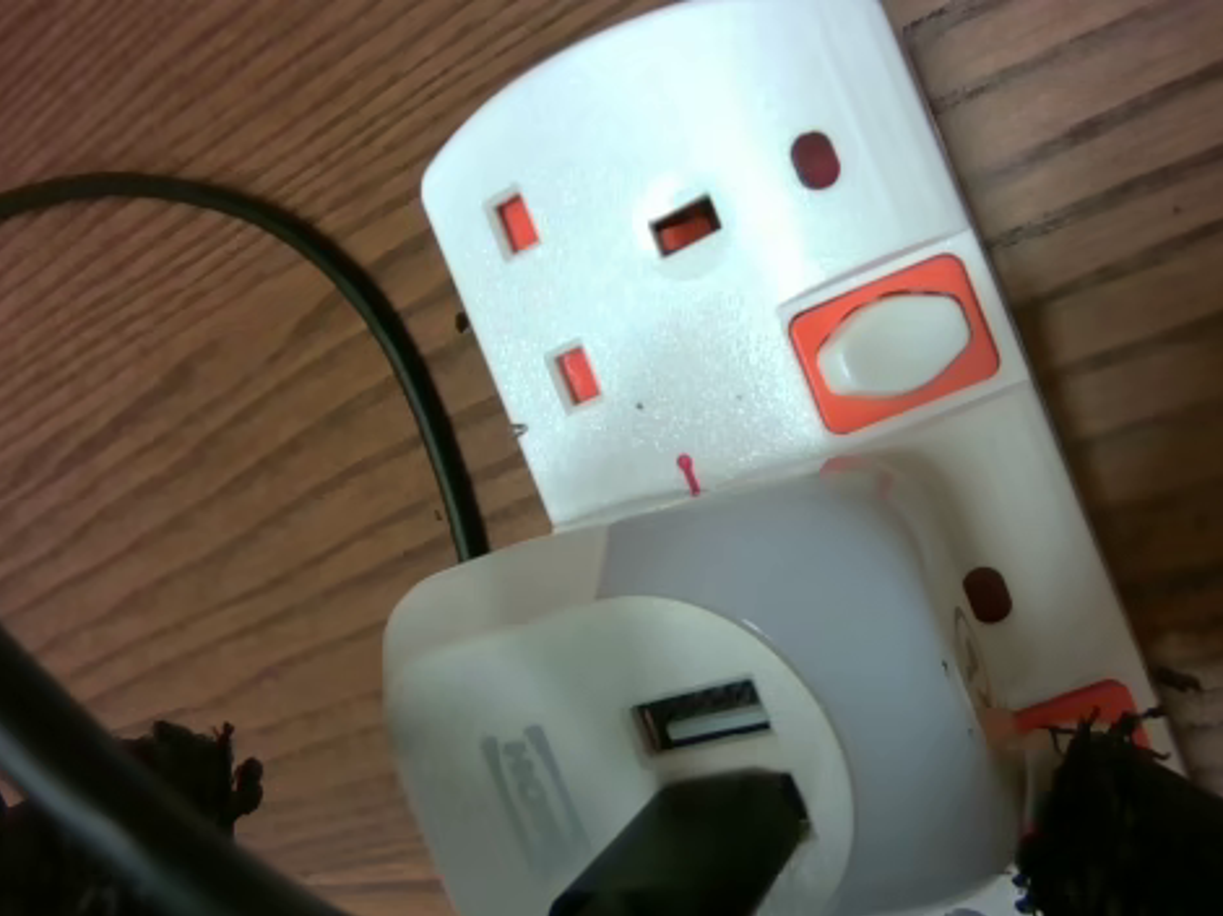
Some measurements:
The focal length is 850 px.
How far away from the viewer does the red-framed switch seen at (888, 352) sit?
About 9.9 centimeters
Report the longest visible dimension of the red-framed switch seen at (888, 352).
About 2.1 centimeters
For a two-finger grasp, how wide is the red-framed switch seen at (888, 352)?
About 1.5 centimeters
i need the depth for the white adapter seen at (680, 654)
About 7.7 centimeters
